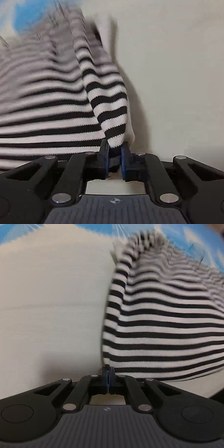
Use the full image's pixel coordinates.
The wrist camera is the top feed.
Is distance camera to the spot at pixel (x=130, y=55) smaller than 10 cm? No.
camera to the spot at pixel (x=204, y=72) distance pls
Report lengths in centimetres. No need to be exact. 21 cm.
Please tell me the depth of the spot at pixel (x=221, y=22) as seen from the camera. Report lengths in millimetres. 218 mm.
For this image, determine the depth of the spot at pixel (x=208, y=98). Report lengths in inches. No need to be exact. 8 in.
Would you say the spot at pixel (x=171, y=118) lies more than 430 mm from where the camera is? No.
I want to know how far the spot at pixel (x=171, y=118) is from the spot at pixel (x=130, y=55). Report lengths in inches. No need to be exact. 4 in.
